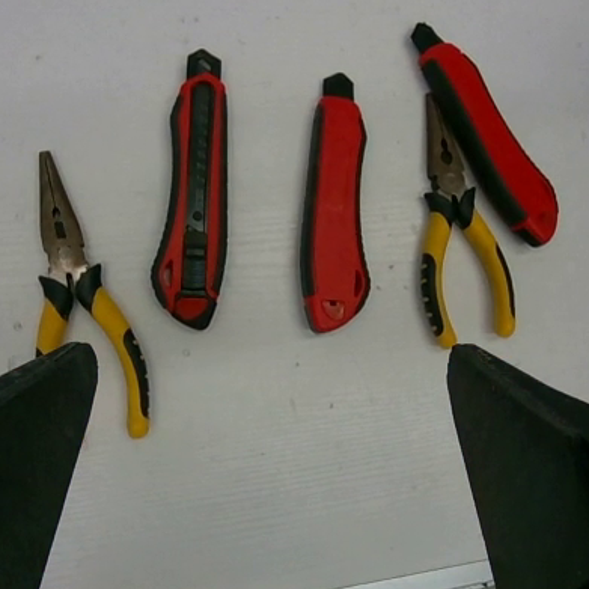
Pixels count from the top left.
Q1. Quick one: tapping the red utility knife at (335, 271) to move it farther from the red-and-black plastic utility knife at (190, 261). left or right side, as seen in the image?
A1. left

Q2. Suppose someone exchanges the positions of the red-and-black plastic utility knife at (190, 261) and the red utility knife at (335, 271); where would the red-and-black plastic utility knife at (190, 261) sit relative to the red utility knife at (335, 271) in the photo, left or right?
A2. right

